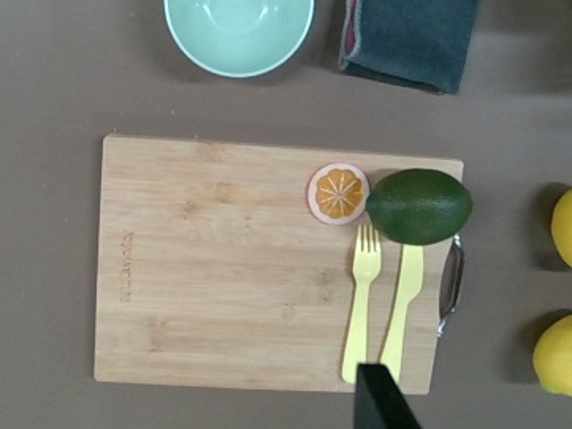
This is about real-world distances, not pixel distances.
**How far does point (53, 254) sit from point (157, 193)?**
roughly 11.7 centimeters

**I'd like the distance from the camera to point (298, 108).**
roughly 55.9 centimeters

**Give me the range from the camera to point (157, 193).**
roughly 54.8 centimeters

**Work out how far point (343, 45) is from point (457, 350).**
roughly 32.6 centimeters

